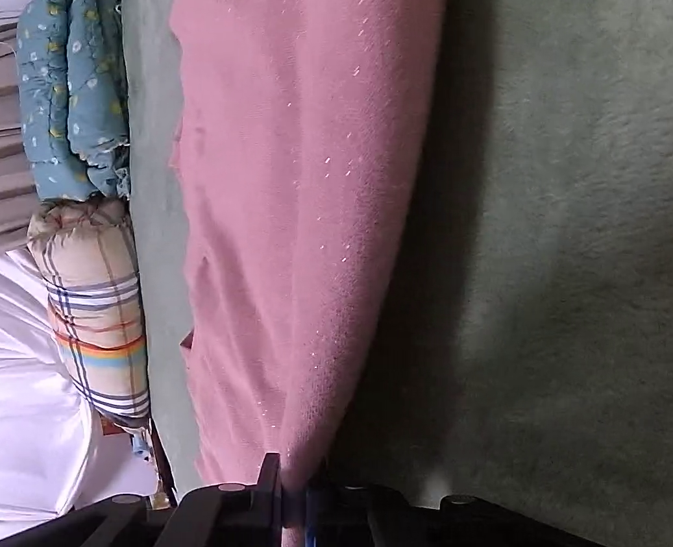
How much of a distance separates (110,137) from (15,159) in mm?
667

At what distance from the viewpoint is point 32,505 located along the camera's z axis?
1843mm

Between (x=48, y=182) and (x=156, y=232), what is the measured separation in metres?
0.827

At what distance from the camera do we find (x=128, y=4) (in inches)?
36.31

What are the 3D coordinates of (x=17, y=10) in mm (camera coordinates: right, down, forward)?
(-1019, -948, 1176)

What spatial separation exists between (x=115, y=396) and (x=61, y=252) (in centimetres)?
49.5

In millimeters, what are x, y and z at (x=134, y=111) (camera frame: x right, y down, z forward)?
(-418, -360, 925)

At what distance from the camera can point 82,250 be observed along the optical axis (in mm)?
1190

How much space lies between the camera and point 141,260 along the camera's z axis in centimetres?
108.5

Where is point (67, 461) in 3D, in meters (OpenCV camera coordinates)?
(-1.277, 0.856, 1.888)

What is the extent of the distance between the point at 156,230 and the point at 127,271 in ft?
1.976

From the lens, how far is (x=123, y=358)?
1319 millimetres

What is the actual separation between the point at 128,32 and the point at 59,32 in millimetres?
283

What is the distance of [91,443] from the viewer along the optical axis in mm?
1878

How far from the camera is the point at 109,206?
126.9cm

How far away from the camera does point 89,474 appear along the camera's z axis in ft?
6.368

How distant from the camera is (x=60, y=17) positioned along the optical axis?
1018 millimetres
